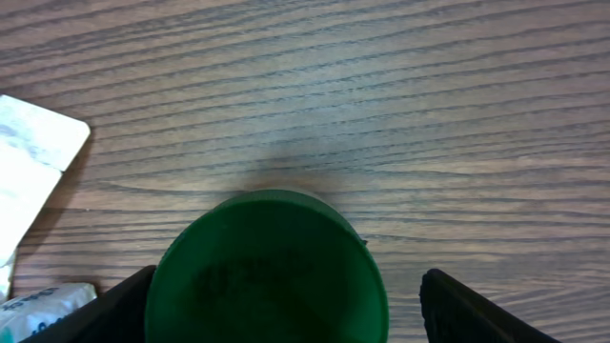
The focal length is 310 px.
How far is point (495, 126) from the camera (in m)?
0.17
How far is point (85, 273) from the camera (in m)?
0.16
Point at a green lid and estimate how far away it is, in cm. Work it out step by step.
Location: (268, 277)
Endpoints: (158, 266), (376, 266)
Span in the image = 376 − 158 = 218 px
Physical span ≈ 5.7 cm
Depth = focal length × physical span ÷ span in the image = 310 × 5.7 ÷ 218 = 8.1 cm
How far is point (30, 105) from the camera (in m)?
0.15
